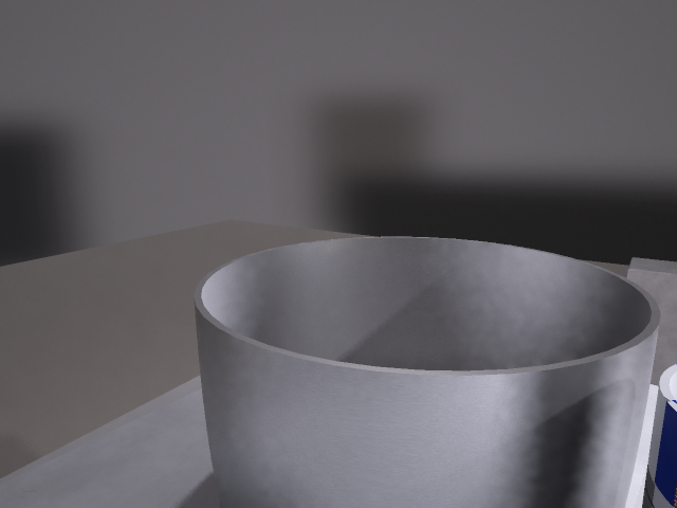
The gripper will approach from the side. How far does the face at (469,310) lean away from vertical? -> 2 degrees
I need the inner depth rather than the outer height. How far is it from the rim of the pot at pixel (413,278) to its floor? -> 136 mm
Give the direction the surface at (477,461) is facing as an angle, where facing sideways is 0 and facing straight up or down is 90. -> 1 degree
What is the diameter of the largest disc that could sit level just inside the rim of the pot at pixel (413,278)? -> 251 mm
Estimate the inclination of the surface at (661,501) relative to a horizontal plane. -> 90 degrees
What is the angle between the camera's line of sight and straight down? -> 77 degrees
